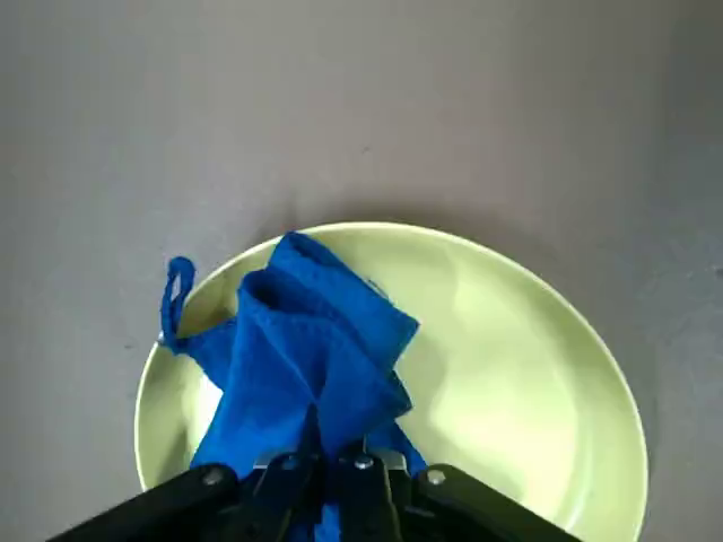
**Question:** how far away is pixel 438,416 from pixel 547,337
I need it in centimetres. Answer in JSON.
**Answer:** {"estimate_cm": 4.9}

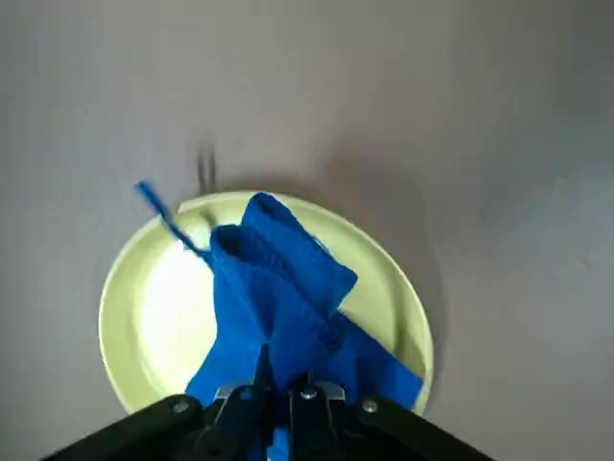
**Question:** how far away is pixel 514,104 from pixel 83,168
I need it in centimetres. Answer in JSON.
**Answer:** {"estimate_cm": 22.5}

